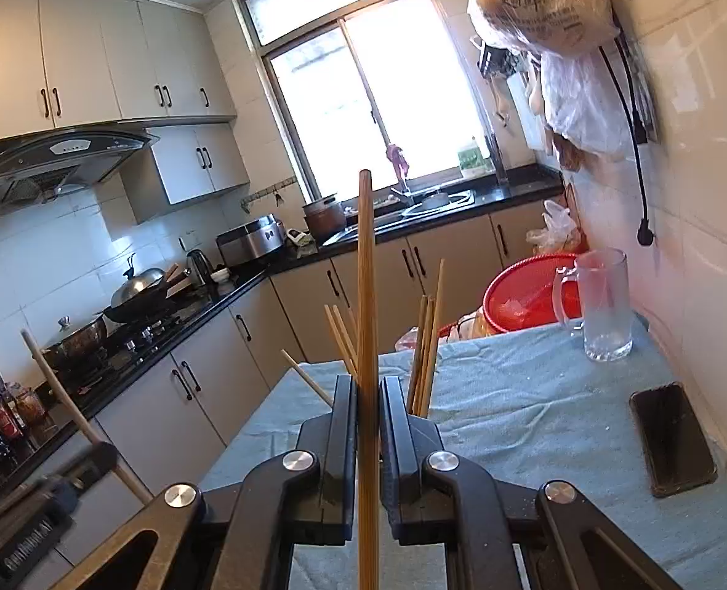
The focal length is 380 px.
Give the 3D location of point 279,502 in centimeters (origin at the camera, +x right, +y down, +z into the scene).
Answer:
(-1.6, 4.0, 6.4)

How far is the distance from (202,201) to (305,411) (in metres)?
1.957

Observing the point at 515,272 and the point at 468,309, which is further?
the point at 468,309

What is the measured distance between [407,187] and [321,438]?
210.5cm

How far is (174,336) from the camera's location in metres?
1.222

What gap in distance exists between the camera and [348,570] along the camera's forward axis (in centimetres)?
31.5

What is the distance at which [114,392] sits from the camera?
0.942 meters

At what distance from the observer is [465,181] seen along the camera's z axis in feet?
6.325

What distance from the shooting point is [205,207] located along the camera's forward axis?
223.1cm

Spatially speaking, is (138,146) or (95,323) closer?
(95,323)

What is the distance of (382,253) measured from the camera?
1637mm

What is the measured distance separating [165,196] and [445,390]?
1608 millimetres

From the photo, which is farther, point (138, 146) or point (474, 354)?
point (138, 146)

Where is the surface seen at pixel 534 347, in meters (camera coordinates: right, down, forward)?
(0.281, 0.087, 0.576)

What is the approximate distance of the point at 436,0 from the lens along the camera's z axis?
5.139 ft

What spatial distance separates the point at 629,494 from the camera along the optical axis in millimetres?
267

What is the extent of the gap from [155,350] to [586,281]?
1.233 metres

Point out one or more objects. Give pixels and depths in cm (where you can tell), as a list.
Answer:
- light bamboo chopstick (366, 295): 13.2 cm
- red basket (528, 295): 101.1 cm
- glass mug (601, 307)
